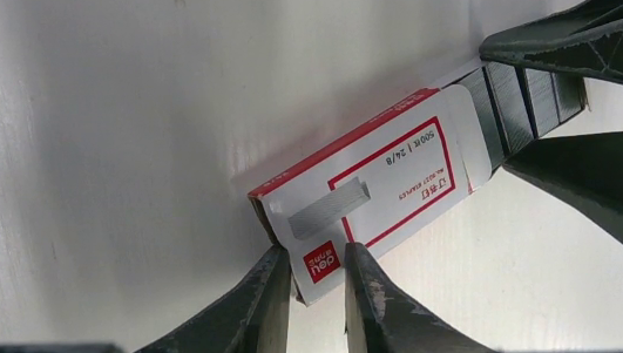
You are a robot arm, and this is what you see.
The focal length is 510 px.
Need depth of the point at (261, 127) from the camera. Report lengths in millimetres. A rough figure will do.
139
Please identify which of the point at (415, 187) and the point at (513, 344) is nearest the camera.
point at (415, 187)
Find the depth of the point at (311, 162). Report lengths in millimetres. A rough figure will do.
142
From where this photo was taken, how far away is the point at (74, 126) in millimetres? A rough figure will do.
117
